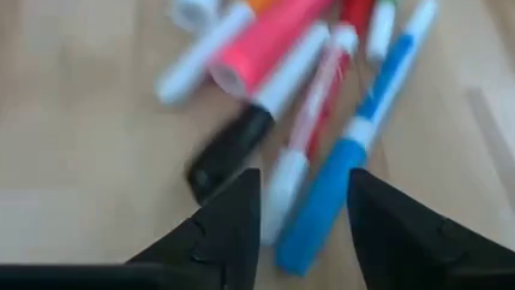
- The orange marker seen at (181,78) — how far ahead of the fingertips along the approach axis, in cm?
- 3.5 cm from the fingertips.
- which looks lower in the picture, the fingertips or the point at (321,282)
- In the picture, the point at (321,282) appears lower than the fingertips.
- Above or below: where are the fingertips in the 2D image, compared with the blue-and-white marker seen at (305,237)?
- In the 2D image, the fingertips are above the blue-and-white marker seen at (305,237).
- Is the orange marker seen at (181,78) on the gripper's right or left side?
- Should be left.
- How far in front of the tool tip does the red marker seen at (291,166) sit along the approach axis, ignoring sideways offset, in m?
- It's 0.018 m.
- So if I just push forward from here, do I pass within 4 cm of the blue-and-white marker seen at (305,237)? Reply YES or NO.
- YES.
